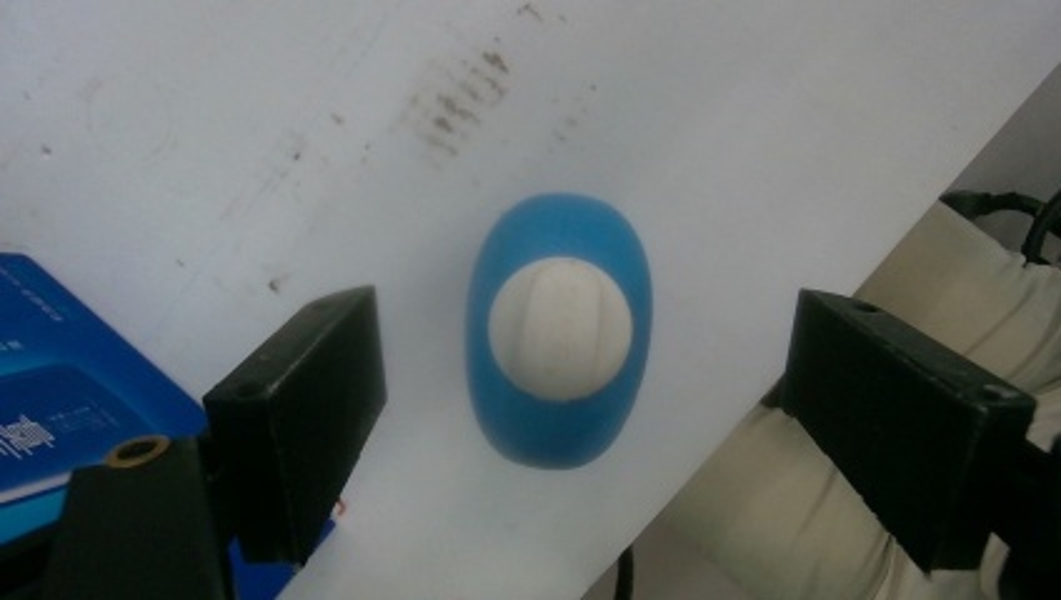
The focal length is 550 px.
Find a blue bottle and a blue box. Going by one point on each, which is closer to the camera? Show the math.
Blue bottle: pixel (559, 328), depth ≈ 12.0 cm
Blue box: pixel (63, 401), depth ≈ 25.4 cm
Depths: 12.0 < 25.4
Answer: blue bottle
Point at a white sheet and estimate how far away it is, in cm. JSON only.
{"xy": [311, 113], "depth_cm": 30.7}
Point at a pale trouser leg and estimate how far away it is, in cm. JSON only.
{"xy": [802, 498], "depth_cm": 41.9}
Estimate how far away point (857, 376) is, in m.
0.084
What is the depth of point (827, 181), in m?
0.301
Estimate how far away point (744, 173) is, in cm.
30.2
